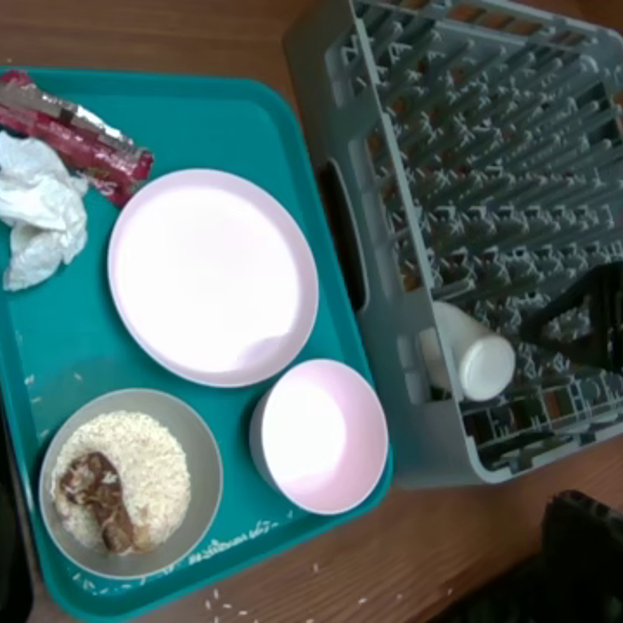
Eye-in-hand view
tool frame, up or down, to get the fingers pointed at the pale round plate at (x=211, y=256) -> Down.
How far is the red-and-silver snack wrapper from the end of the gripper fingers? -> About 15.4 inches.
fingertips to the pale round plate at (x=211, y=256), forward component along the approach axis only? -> About 15.2 inches.
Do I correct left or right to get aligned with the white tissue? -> Left.
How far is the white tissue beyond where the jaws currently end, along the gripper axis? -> About 12.6 inches.
